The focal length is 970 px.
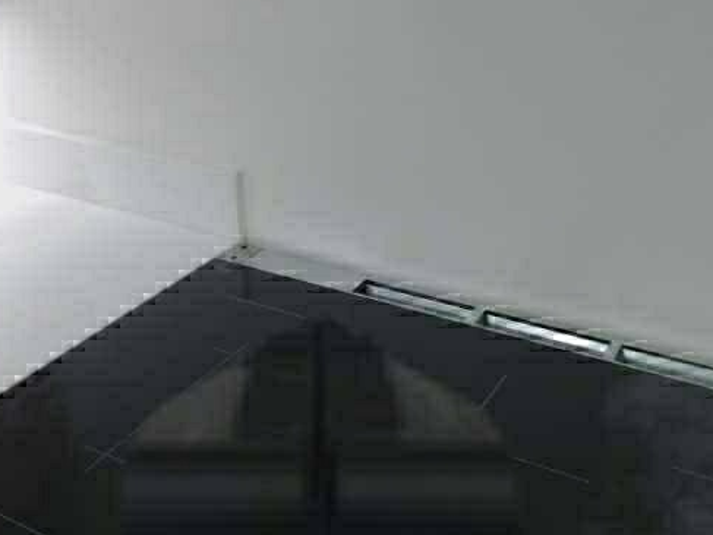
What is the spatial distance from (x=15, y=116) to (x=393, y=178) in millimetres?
489

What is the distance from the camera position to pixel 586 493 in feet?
2.327

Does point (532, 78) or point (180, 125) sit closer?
point (532, 78)

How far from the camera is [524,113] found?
840mm

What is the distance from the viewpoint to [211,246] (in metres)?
1.068

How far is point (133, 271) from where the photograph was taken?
1.030m

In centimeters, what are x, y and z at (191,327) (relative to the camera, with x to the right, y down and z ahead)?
(-15.6, 5.7, 91.7)

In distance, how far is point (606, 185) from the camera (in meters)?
0.834

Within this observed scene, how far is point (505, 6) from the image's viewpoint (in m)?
0.806

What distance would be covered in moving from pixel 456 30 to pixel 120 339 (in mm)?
408

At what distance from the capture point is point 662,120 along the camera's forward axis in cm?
78.8

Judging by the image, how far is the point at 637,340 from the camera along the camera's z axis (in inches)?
34.65

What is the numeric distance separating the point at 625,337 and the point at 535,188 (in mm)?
160

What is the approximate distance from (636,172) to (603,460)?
0.793 feet

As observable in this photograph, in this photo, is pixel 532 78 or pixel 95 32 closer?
pixel 532 78

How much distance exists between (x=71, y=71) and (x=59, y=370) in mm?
373

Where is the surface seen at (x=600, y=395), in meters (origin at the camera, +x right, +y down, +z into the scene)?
(0.204, 0.107, 0.817)

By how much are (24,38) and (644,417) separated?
76.3 cm

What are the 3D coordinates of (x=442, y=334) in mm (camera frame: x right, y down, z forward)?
(80, 62, 903)

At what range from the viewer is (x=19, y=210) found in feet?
3.854
